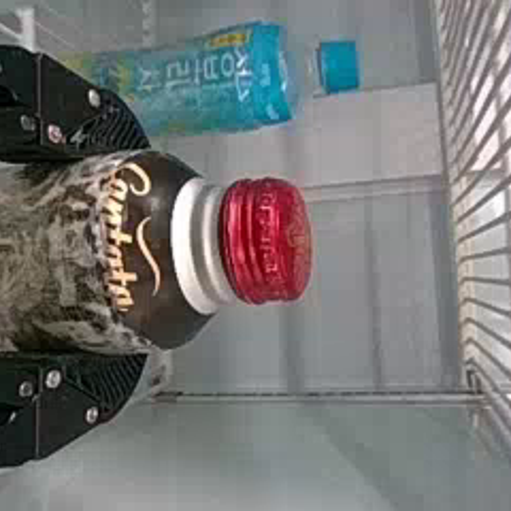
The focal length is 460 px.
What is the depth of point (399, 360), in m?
0.419
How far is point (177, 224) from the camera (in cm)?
12.3
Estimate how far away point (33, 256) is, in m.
0.123
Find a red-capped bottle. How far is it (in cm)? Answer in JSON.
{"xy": [90, 256], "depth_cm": 11.7}
